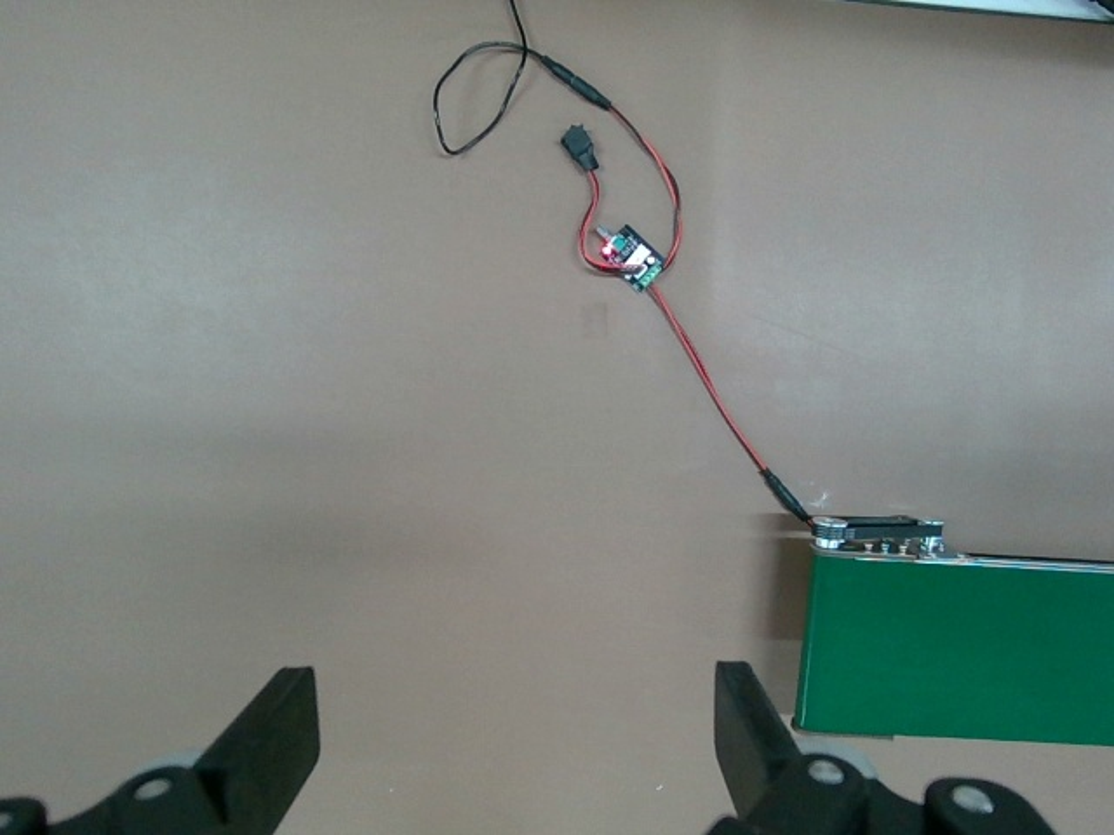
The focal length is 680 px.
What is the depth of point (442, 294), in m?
0.581
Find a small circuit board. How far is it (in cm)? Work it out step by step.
Location: (624, 251)
Endpoints: (611, 235), (655, 279)
Size in the image = sqrt((655 - 611)**2 + (279 - 235)**2) = 62 px
Physical size ~ 5.3 cm
Depth = focal length * physical size / size in the image = 680 * 5.3 / 62 = 58.1 cm
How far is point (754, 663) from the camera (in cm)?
62.2
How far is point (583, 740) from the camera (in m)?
0.626
